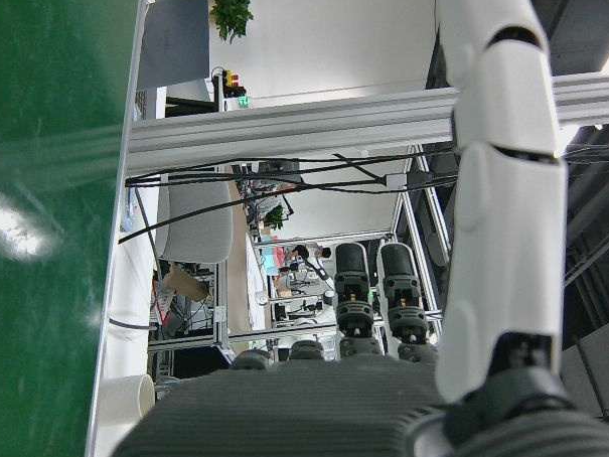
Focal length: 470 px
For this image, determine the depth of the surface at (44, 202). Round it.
About 0.23 meters.

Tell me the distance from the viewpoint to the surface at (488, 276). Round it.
I'd estimate 0.07 meters.

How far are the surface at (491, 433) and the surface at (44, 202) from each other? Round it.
About 0.23 meters apart.

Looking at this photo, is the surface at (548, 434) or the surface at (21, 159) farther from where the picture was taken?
The farther one is the surface at (21, 159).

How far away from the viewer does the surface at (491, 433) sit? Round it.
Somewhere near 0.06 meters.

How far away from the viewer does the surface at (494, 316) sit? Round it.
Somewhere near 0.07 meters.

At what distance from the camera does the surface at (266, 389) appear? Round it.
Roughly 0.09 meters from the viewpoint.

